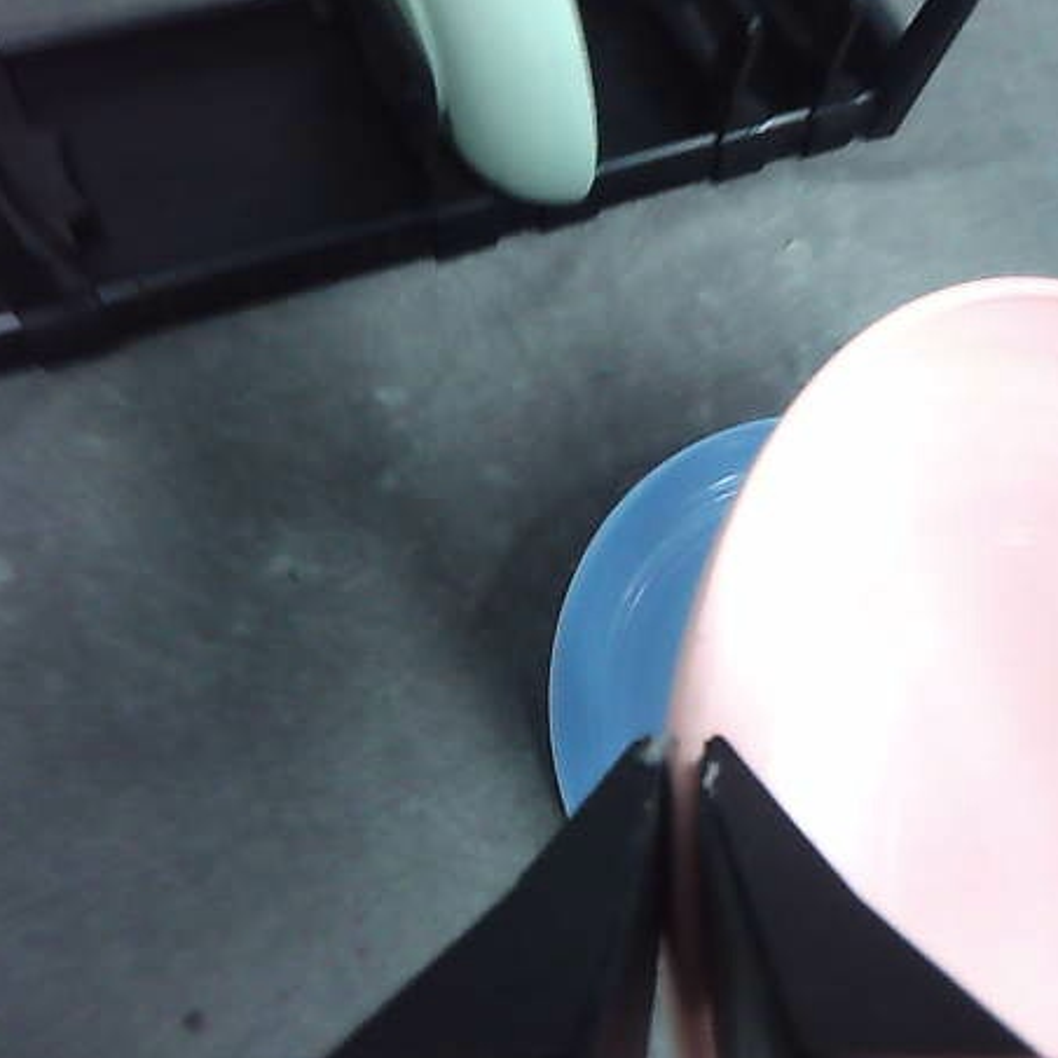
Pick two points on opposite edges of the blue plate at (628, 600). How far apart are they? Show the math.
Actual size: about 12.1 cm
Edge pixels: (562, 804), (693, 445)
Size in pixels = sqrt((693 - 562)^2 + (804 - 445)^2) = 382 px
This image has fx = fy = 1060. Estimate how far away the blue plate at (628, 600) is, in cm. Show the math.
Depth = focal length * actual size / size in pixels = 1060 * 12.1 / 382 = 33.6 cm
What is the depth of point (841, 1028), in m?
0.07
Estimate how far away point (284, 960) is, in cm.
28.8
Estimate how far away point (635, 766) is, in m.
0.11
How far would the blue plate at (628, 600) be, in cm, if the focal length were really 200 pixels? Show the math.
Depth = focal length * actual size / size in pixels = 200 * 12.1 / 382 = 6.3 cm
